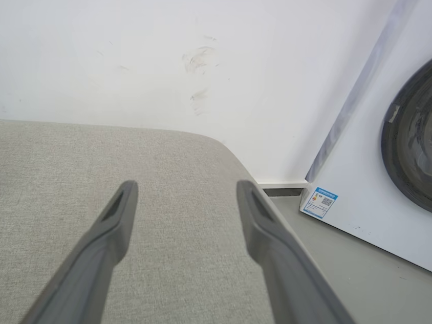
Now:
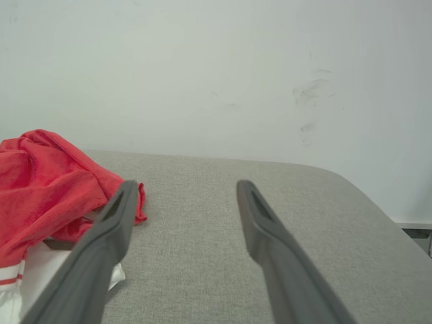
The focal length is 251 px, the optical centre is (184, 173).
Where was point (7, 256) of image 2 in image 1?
out of view
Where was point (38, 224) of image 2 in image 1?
out of view
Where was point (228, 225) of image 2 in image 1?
[83, 197]
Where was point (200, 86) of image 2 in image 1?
[81, 42]
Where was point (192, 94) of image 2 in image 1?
[72, 52]
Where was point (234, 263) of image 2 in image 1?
[78, 237]
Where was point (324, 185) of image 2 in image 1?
[199, 151]
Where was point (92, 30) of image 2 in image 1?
out of view
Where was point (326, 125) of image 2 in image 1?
[215, 94]
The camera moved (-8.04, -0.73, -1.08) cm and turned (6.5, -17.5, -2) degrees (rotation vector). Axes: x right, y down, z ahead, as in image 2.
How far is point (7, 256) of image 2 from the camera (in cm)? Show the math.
In image 1: out of view, so can't triangulate
Depth by eye ≈ 19.1 cm
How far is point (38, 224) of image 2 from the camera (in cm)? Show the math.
In image 1: out of view, so can't triangulate
Depth by eye ≈ 21.1 cm
